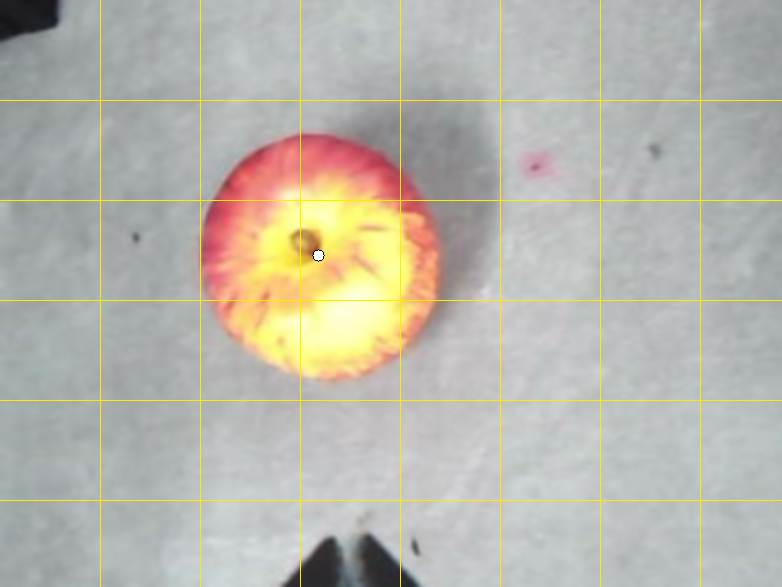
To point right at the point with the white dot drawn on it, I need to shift 1 cm left and 1 cm up.
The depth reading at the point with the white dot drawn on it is 28 cm.
